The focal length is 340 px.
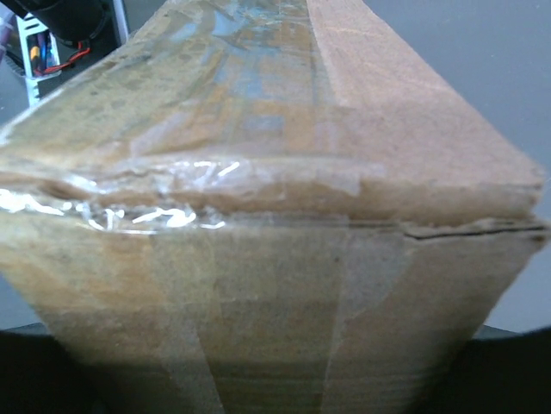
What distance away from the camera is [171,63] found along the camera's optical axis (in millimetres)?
73

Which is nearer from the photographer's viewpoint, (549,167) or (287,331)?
(287,331)

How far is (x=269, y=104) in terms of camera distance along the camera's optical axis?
0.197ft

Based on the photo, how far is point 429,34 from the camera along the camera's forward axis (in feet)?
1.13

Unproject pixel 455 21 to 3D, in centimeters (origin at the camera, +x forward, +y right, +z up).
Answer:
(34.4, 18.6, 19.4)

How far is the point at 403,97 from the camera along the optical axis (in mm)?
66

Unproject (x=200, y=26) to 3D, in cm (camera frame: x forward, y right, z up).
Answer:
(9.2, -2.1, 5.0)

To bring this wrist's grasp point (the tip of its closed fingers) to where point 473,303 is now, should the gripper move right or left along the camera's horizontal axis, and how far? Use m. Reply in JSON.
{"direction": "right", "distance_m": 0.038}

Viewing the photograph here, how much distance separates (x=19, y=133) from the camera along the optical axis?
54 millimetres

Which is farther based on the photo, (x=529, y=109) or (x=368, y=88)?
(x=529, y=109)

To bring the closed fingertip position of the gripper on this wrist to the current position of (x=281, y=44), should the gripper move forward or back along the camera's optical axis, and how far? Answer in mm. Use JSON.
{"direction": "back", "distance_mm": 69}

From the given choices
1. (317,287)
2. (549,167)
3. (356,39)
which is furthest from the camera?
(549,167)

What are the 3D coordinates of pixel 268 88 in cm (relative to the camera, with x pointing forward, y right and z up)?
(6.4, -0.1, 2.3)

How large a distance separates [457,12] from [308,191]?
401 mm

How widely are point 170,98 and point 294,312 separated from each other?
0.144 ft

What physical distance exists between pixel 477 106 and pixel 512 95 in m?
0.04

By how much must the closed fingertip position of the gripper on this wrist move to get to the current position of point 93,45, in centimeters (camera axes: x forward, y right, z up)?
(22.5, -20.0, 20.4)

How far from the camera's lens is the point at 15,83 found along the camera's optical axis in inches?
15.25

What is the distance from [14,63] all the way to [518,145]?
0.56m

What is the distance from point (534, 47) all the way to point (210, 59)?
39.8 cm

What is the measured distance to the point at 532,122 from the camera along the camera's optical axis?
1.074 feet

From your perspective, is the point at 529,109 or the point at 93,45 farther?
the point at 93,45

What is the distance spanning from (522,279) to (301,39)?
0.34 meters

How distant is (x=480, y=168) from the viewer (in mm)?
52

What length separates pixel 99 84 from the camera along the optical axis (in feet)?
0.22

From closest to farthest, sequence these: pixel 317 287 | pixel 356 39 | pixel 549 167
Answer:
1. pixel 317 287
2. pixel 356 39
3. pixel 549 167

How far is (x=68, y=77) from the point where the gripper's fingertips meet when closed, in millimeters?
364
